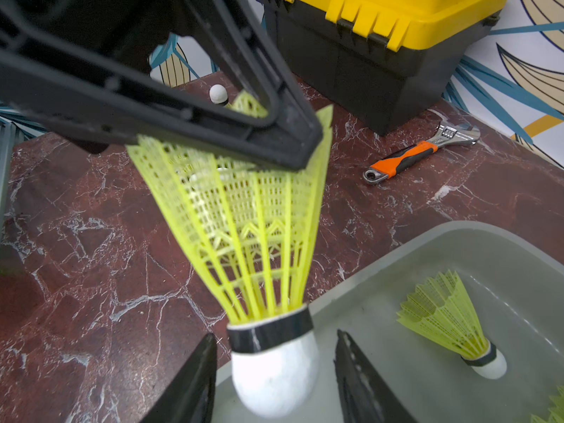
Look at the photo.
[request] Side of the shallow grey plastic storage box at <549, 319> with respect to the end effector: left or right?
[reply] I'd say right.
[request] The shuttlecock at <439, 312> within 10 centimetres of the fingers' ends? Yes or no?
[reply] no
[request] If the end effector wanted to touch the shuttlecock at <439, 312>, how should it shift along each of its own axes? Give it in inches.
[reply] Go 5 inches to the right, 3 inches down and 3 inches forward.
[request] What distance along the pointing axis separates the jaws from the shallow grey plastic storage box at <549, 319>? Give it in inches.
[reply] About 3 inches along the axis.
